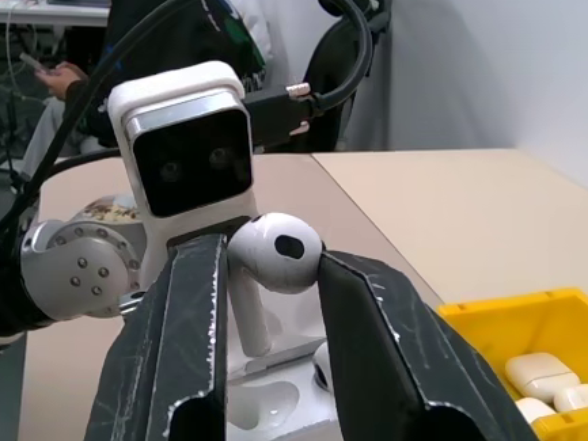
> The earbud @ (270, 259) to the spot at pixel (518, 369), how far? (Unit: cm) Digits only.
38.5
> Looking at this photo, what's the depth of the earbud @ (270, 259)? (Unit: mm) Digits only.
103
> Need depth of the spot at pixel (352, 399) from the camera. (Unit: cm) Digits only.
8.0
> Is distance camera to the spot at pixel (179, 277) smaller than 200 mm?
Yes
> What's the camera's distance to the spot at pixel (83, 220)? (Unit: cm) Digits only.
25.6
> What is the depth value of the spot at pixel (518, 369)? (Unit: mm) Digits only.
428
